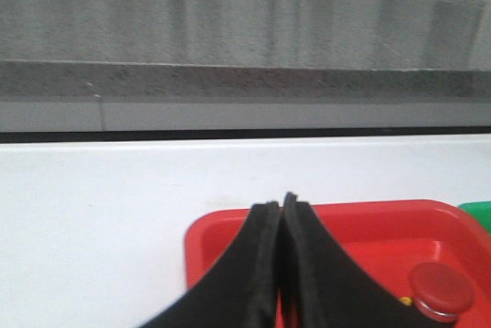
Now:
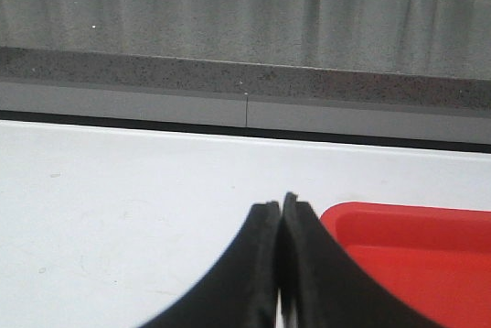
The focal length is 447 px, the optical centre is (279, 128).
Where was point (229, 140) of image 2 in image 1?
[82, 148]
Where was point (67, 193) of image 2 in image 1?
out of view
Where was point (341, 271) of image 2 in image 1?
on the gripper
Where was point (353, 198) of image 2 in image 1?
[222, 202]
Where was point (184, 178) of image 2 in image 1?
[27, 201]
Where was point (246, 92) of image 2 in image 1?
[97, 93]
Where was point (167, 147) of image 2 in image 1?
[5, 164]
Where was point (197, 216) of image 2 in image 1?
[43, 248]
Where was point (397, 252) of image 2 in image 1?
hidden
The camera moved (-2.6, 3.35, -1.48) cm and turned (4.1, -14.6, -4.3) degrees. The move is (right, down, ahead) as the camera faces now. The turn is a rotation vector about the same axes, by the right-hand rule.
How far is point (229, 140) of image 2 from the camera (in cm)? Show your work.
In image 1: (82, 148)
Lens distortion: small
Without the rotation = (82, 148) rotated by (-4.1, 14.6, 4.3) degrees = (204, 168)
Shift in y = 168 − 140 = 28 px
Pixels from centre = 168 − 128 = 40 px
Depth = (focal length × move down − pixels from centre × move ahead) / shift = (447 × 3.35 − 40 × (-1.48)) / 28 = (1497.45 − (-59.2)) / 28 = 1556.65 / 28 = 55.6 cm
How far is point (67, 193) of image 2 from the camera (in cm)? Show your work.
In image 1: out of view, so can't triangulate
Depth ≈ 44.0 cm
